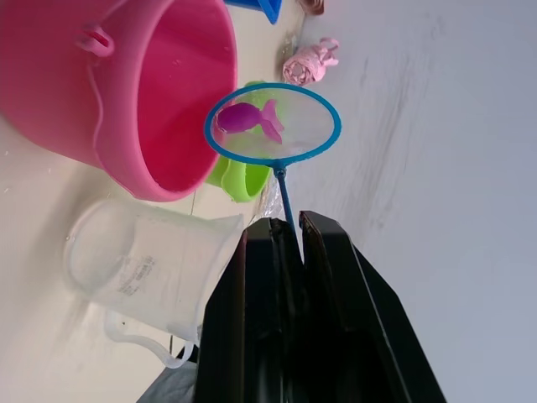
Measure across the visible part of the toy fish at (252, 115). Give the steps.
Actual size ≈ 3.4 cm
Edge pixels: (222, 110), (279, 121)
Size in pixels = √((279 - 222)² + (121 - 110)²) = 58 px
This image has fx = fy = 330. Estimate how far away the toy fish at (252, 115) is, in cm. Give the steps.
Distance from the camera = focal length · actual size / size in pixels = 330 · 3.4 / 58 = 19.3 cm
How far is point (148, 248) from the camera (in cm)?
25.7
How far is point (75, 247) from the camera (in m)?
0.250
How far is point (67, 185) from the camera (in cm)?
23.2
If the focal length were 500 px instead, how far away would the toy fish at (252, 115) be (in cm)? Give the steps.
Distance from the camera = focal length · actual size / size in pixels = 500 · 3.4 / 58 = 29.3 cm
